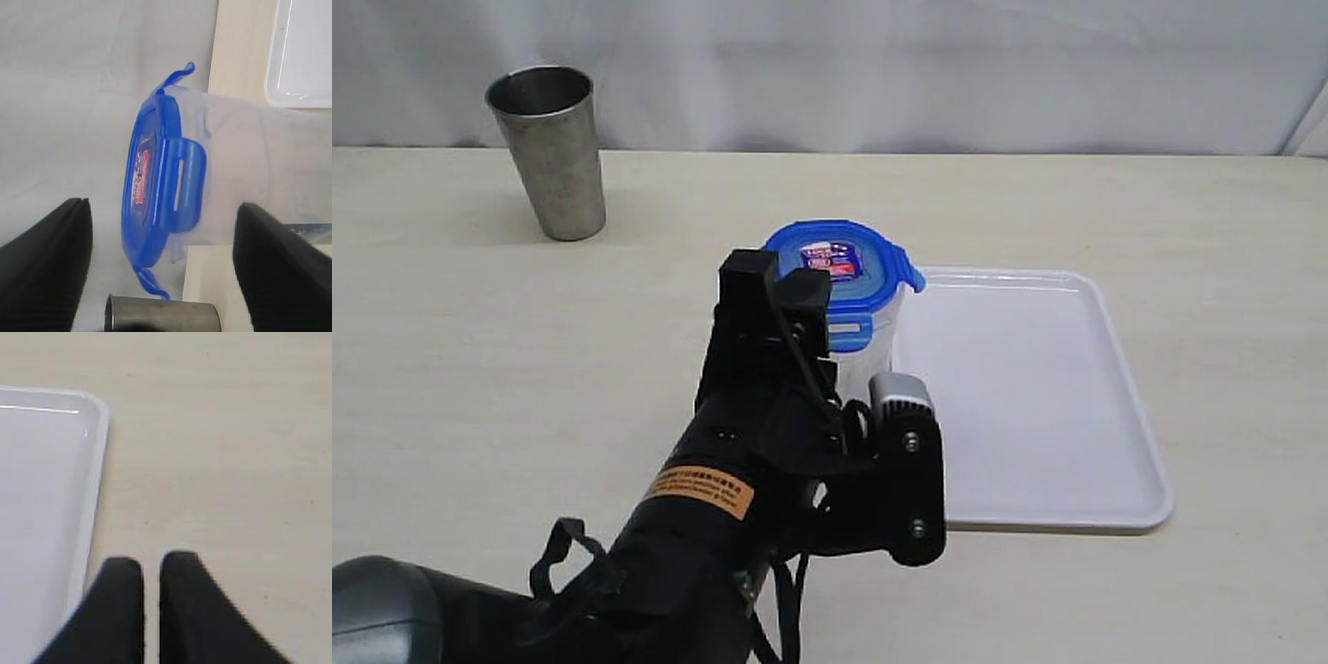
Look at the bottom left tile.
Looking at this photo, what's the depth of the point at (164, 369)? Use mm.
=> Roughly 587 mm from the viewpoint.
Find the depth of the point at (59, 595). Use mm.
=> 389 mm or so.
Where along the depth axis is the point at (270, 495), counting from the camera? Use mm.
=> Looks like 469 mm.
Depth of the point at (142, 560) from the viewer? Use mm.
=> About 410 mm.
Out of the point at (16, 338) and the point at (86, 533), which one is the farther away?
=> The point at (16, 338) is farther.
